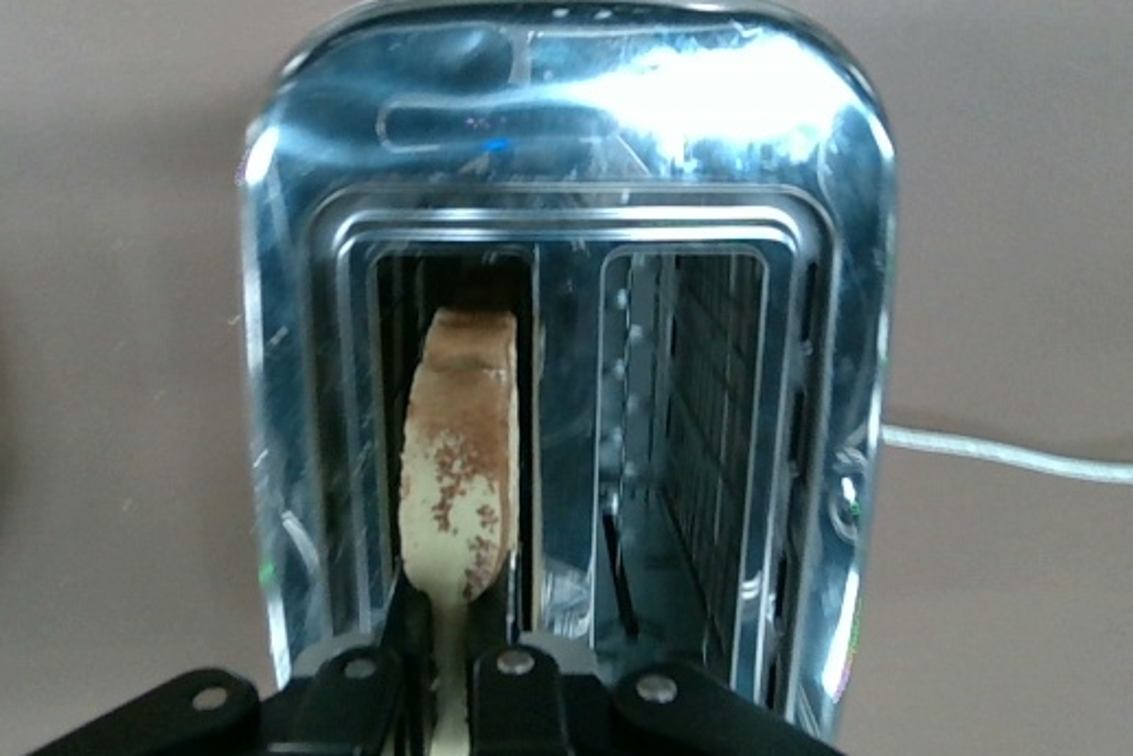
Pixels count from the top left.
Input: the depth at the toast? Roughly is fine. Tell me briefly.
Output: Along the camera's viewing axis, the toast is 5 in out.
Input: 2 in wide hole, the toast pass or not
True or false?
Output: true
